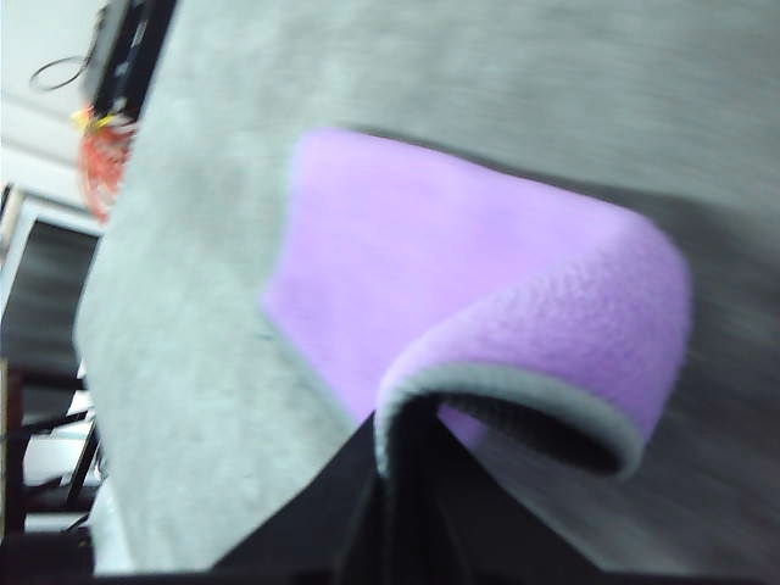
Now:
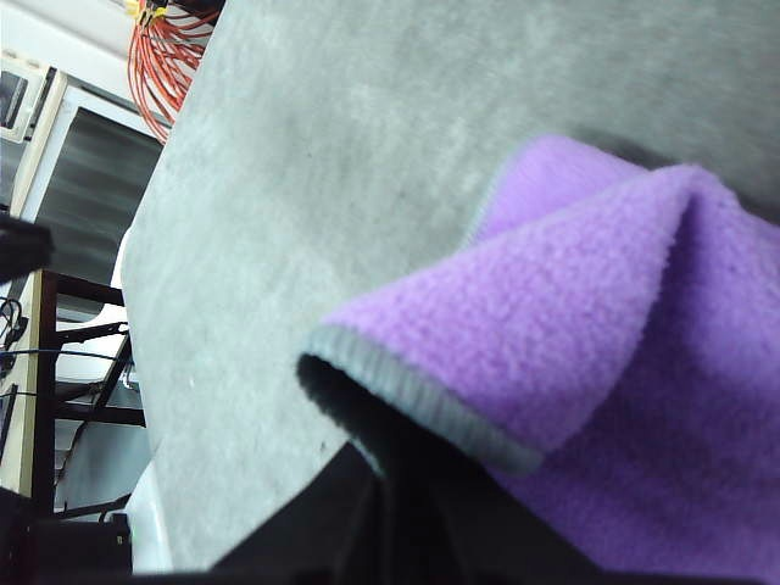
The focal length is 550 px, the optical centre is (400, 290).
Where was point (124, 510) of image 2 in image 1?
[87, 522]
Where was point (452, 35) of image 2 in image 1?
[288, 85]
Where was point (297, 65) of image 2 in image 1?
[198, 130]
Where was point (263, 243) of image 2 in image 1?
[181, 266]
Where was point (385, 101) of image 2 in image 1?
[253, 139]
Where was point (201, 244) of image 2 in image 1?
[137, 286]
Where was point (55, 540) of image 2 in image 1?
[26, 548]
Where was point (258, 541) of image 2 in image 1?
on the gripper
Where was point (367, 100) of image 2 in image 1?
[242, 142]
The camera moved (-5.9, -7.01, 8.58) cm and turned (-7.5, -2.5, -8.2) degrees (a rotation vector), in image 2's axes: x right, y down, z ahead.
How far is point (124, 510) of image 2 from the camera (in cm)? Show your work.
Same point in image 1: (87, 522)
Lens distortion: small
Without the rotation = (87, 522) rotated by (7.5, 2.5, 8.2) degrees = (107, 395)
Disparity in y = 395 - 510 = -115 px
Pixels from centre = 395 - 290 = 105 px
Depth = (focal length × move down - pixels from centre × move ahead) / disparity = (550 × (-7.01) - 105 × 8.58) / (-115) = (-3855.5 - 900.9) / (-115) = -4756.4 / (-115) = 41.4 cm
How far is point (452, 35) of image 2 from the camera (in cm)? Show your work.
Same point in image 1: (288, 85)
Lens distortion: small
Without the rotation = (288, 85) rotated by (7.5, 2.5, 8.2) degrees = (344, -13)
Disparity in x = 344 - 452 = -108 px
Pixels from centre = 344 - 400 = -56 px
Depth = (focal length × move right - pixels from centre × move ahead) / disparity = (550 × (-5.9) - (-56) × 8.58) / (-108) = (-3245 - (-480.48)) / (-108) = -2764.52 / (-108) = 25.6 cm
